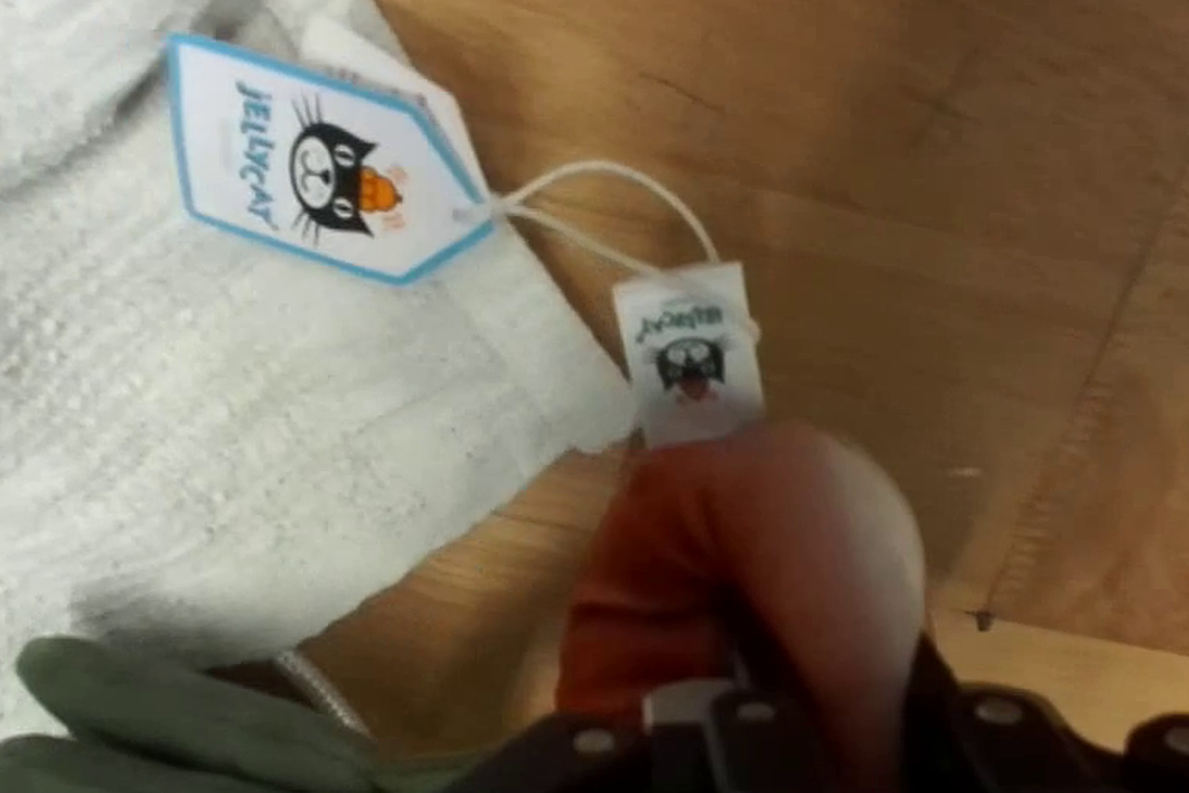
[request] Need to know how long the paper tag at (x=322, y=170) is before moving on.
[reply] 5.1 cm
[request] For this image, determine the depth of the paper tag at (x=322, y=170).
[reply] 19.0 cm
